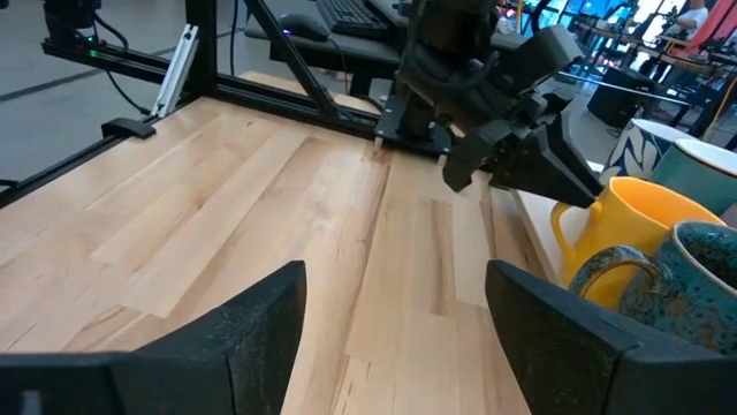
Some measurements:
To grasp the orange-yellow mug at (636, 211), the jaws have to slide right.
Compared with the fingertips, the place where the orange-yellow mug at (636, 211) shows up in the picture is higher.
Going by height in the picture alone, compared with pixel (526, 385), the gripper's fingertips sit higher.
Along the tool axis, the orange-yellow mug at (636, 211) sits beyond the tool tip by 17.1 centimetres.
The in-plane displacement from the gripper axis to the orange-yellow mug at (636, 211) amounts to 19.7 centimetres right and 4.5 centimetres down.
